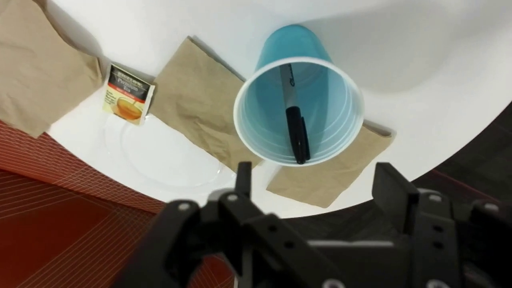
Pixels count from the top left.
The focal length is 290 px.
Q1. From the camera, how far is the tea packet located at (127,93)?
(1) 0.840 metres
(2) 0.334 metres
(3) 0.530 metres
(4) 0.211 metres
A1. (2)

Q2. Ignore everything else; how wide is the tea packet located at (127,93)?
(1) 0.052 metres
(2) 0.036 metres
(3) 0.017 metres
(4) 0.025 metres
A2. (1)

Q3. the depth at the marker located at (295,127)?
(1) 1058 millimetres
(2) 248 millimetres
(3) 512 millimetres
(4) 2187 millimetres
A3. (2)

